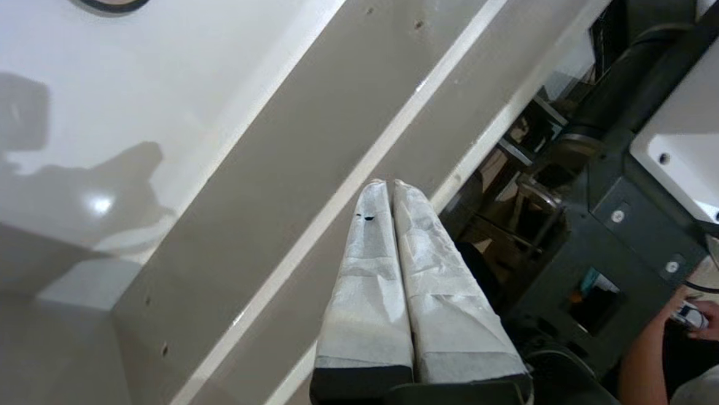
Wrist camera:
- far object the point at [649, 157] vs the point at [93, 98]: The point at [649, 157].
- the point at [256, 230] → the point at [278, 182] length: 42 mm.
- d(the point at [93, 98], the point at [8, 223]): 122 mm.
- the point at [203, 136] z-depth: 363 mm.
